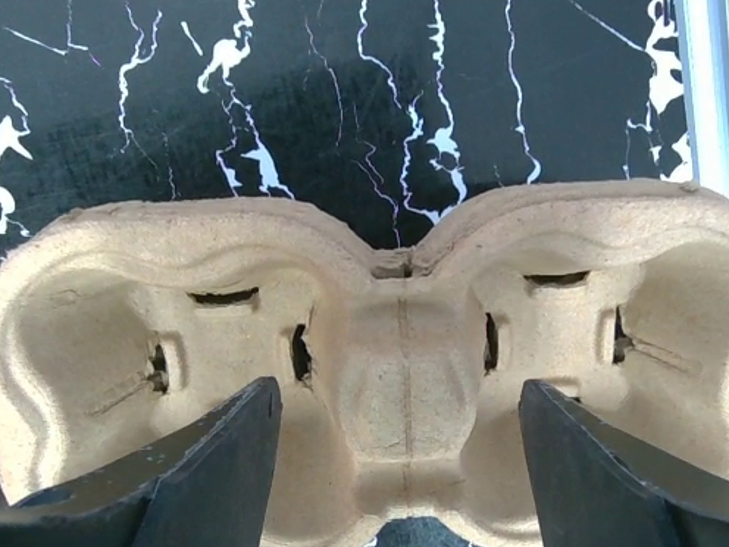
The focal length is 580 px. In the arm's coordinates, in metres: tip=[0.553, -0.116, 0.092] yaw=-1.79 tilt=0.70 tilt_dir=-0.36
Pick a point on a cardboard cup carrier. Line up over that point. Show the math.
Cardboard cup carrier: at (385, 369)
Where the gripper would land: (397, 388)
Gap right in the picture ≈ -0.003 m
Gap up in the picture ≈ 0.005 m
Picture right, in the arm's axes = (cos(yaw), sin(yaw)) = (cos(-1.79), sin(-1.79)) = (-0.217, -0.976)
Picture up, in the arm's axes = (-sin(yaw), cos(yaw)) = (0.976, -0.217)
Move = gap right · picture right + gap up · picture up = -0.003 · (-0.217, -0.976) + 0.005 · (0.976, -0.217) = (0.006, 0.002) m
Goal = tip + move = (0.553, -0.116) + (0.006, 0.002) = (0.559, -0.114) m
Distance to move = √(0.006² + 0.002²) = 0.006 m
Lined up already (within 0.02 m)? 0.006 < 0.02, so yes
